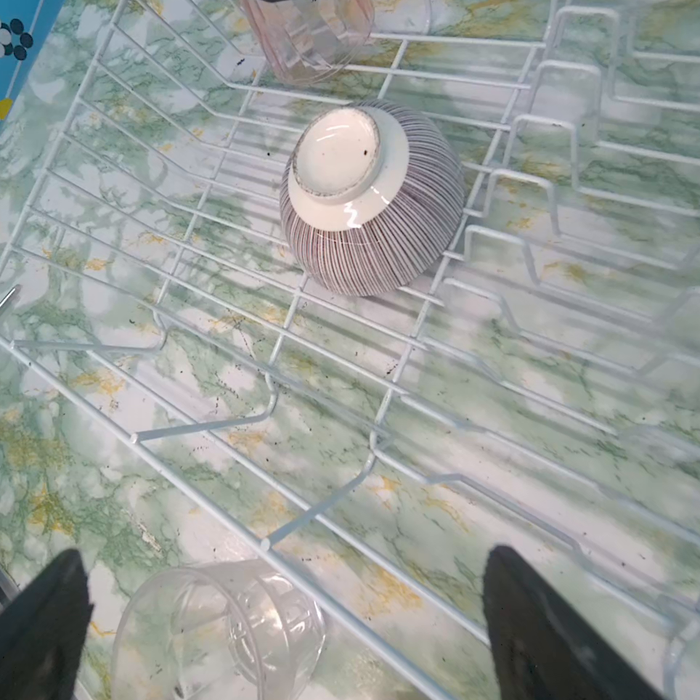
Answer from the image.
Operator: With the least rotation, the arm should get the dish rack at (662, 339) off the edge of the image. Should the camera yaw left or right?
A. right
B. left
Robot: B
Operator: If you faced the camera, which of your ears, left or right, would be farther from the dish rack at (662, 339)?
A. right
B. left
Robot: A
